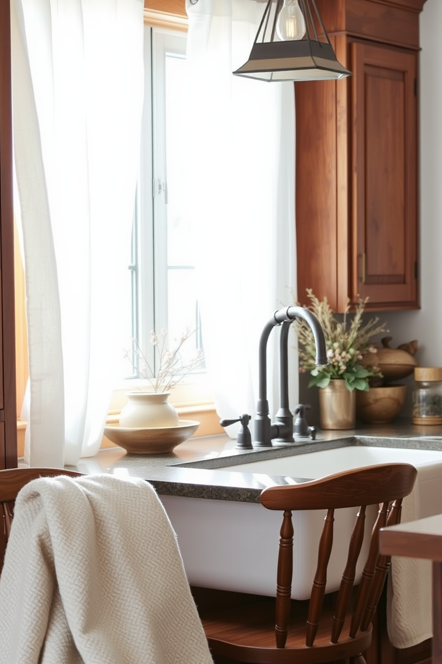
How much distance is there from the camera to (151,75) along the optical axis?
12.2 feet

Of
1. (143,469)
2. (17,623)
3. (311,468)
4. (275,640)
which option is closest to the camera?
(17,623)

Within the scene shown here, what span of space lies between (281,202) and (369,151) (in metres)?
0.41

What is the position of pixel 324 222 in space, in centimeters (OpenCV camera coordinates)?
(36, -38, 401)

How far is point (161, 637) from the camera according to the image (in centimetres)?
222

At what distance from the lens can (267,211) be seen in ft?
12.5

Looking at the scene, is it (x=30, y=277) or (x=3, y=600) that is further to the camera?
(x=30, y=277)

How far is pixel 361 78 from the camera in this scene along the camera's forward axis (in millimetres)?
3970

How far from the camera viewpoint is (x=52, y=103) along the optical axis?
3.09 meters

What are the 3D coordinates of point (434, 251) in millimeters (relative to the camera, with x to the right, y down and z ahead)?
(792, -298, 4258)

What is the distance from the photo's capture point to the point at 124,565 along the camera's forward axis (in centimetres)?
223

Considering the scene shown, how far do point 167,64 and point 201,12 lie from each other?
24cm

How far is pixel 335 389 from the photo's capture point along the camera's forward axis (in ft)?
12.9

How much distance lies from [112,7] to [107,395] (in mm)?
1106

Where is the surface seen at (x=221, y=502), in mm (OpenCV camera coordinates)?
(1, 419, 2811)

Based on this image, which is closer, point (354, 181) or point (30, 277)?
point (30, 277)

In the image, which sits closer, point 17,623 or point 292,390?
point 17,623

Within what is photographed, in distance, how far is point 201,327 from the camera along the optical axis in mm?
3697

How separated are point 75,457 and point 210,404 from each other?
0.81 metres

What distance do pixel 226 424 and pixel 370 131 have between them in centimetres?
123

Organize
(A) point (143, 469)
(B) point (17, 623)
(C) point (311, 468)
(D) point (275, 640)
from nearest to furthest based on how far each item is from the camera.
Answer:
(B) point (17, 623), (D) point (275, 640), (A) point (143, 469), (C) point (311, 468)

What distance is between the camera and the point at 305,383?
165 inches

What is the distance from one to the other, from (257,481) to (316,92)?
1.75 metres
